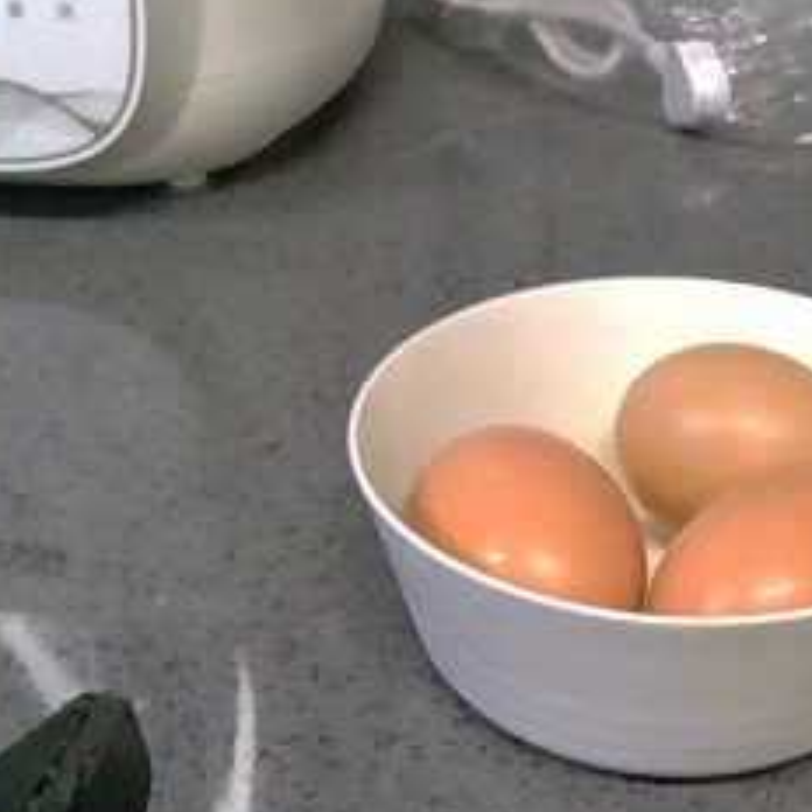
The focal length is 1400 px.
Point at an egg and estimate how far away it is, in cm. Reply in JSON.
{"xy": [512, 498], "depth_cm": 24.1}
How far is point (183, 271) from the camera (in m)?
0.415
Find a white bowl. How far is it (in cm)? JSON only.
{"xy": [621, 691], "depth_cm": 21.6}
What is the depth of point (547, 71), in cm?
56.8
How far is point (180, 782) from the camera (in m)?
0.236
